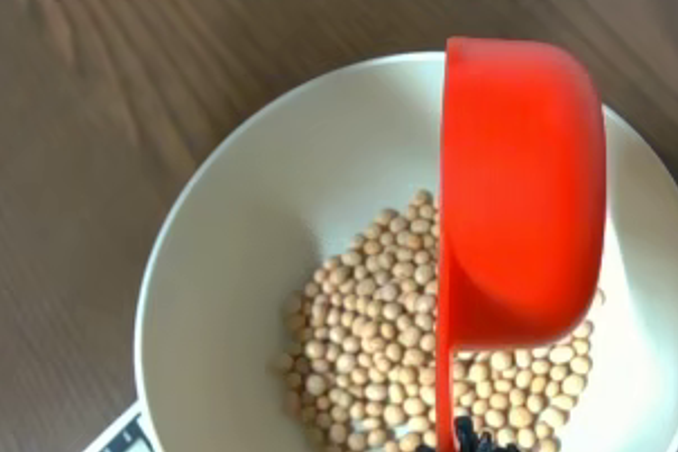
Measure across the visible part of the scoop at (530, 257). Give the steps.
True size ~ 2.4 cm
Edge pixels: (440, 255), (599, 259)
Size in the image = sqrt((599 - 440)**2 + (259 - 255)**2) = 159 px
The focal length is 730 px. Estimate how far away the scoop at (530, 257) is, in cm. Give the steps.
Distance = focal length * true size / size in the image = 730 * 2.4 / 159 = 11.0 cm
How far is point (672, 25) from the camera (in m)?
0.351
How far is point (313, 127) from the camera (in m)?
0.253
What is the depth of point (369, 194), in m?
0.283
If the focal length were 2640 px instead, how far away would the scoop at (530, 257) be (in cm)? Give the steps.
Distance = focal length * true size / size in the image = 2640 * 2.4 / 159 = 39.8 cm
